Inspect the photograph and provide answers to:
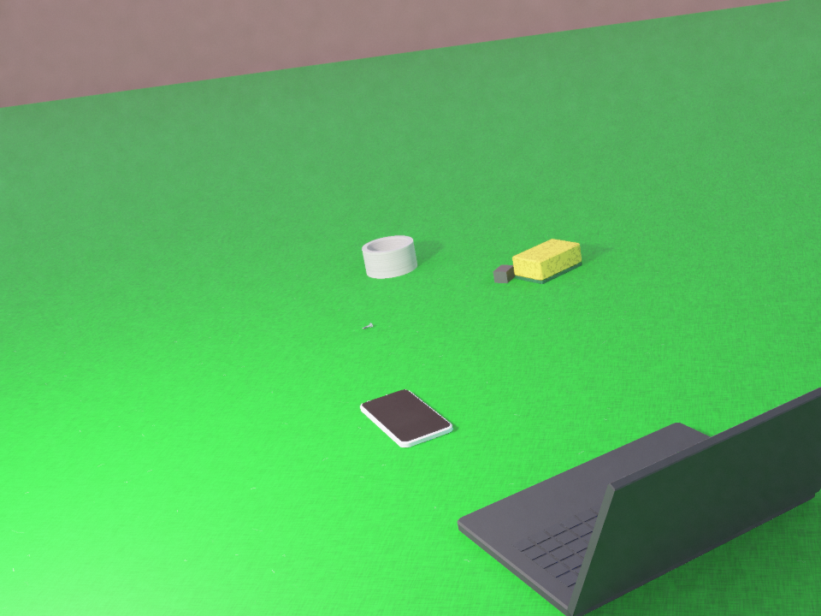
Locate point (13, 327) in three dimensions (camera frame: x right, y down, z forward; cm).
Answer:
(-73.7, 3.6, 203.9)

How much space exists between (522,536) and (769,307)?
0.643 metres

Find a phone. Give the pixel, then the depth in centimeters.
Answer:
(406,418), 138.4 centimeters

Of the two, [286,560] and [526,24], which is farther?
[526,24]

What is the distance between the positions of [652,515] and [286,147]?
8.131 feet

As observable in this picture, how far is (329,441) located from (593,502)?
38.9 centimetres

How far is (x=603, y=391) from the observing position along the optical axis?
1383 millimetres

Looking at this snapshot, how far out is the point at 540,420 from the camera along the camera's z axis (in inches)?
52.66

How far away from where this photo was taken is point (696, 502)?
3.070ft

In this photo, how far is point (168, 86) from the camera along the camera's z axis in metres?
5.078

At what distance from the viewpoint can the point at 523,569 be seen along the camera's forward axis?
40.68 inches

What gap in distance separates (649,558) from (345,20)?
163.86 inches

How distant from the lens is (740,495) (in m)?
0.978

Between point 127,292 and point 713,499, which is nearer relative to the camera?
point 713,499

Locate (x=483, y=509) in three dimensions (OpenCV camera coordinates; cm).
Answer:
(7.6, 21.0, 114.5)

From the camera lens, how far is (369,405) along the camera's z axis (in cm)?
144.0

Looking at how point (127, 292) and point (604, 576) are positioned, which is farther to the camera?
point (127, 292)

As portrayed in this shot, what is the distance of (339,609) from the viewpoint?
3.420 ft
